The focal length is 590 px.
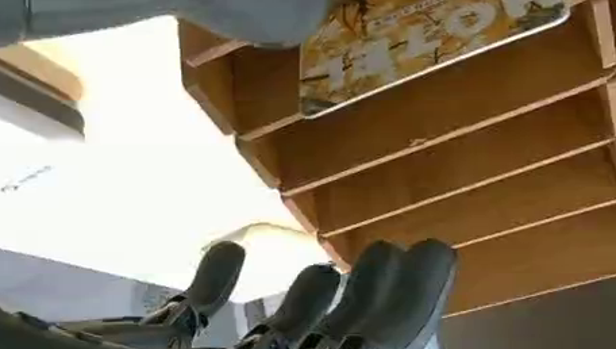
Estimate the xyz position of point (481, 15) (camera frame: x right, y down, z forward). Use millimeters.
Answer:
(34, -31, 116)

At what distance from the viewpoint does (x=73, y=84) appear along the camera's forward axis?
11.30 inches

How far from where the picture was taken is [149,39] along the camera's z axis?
266 mm

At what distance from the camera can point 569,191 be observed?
7.63 inches

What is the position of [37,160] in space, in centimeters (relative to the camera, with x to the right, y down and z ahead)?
(-13.1, -0.6, 29.0)

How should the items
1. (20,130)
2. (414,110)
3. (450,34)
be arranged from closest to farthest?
1. (450,34)
2. (414,110)
3. (20,130)

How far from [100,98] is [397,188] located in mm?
172

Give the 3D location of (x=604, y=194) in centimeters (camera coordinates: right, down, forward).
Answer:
(9.8, 0.6, 18.9)

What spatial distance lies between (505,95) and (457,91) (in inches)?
0.57

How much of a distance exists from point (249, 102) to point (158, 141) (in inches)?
7.13

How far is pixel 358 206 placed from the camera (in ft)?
0.662

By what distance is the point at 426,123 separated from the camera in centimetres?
17.5

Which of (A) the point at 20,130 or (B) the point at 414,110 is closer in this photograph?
(B) the point at 414,110

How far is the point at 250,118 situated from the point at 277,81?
0.043 ft

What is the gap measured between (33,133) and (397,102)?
0.575 feet

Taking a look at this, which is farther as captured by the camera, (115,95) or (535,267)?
(115,95)

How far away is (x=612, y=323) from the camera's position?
28.0 centimetres

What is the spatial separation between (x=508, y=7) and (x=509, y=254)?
13.0 centimetres

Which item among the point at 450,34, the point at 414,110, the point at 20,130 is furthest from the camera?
the point at 20,130

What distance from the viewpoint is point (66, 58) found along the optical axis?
0.270m

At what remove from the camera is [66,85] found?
0.286m

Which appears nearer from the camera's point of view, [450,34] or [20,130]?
[450,34]

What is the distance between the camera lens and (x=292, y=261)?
578mm
